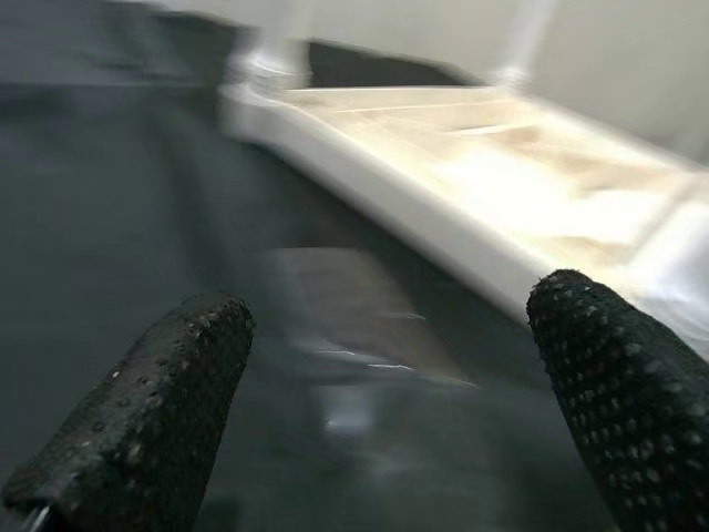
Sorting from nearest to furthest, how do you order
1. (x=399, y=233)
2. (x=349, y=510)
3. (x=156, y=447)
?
(x=156, y=447) < (x=349, y=510) < (x=399, y=233)

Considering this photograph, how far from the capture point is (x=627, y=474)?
0.07 metres

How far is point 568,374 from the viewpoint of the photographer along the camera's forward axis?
83mm

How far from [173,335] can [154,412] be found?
0.051 feet

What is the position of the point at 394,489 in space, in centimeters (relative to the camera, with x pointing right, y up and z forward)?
(1.7, -10.1, 20.2)

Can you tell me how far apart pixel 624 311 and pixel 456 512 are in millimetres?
161

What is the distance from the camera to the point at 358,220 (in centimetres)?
37.0

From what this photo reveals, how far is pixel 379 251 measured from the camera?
1.129 ft

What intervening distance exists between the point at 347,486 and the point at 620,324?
15.7 centimetres

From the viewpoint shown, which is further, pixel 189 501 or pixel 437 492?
pixel 437 492

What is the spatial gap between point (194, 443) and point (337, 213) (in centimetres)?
30.7

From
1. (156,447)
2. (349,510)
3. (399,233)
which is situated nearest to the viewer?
(156,447)

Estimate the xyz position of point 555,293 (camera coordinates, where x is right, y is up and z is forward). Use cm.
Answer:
(4.1, -0.6, 9.2)

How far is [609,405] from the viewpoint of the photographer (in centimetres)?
7.1

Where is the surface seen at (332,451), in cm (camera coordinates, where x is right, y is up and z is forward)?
(-1.1, -8.6, 20.7)

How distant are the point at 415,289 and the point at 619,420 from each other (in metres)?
0.25

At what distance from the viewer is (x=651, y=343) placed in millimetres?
69

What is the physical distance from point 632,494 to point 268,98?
1.279 ft

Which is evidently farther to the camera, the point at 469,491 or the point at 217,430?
the point at 469,491

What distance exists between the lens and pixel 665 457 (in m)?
0.06

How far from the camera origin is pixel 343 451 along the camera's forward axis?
209 millimetres

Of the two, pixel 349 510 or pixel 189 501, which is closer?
pixel 189 501

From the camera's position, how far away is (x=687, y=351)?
6.7cm
